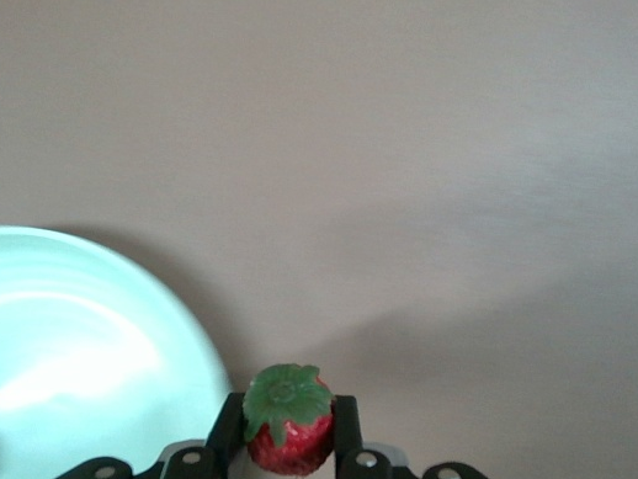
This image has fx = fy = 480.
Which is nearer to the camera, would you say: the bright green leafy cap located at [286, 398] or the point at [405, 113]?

The bright green leafy cap located at [286, 398], by the look of it.

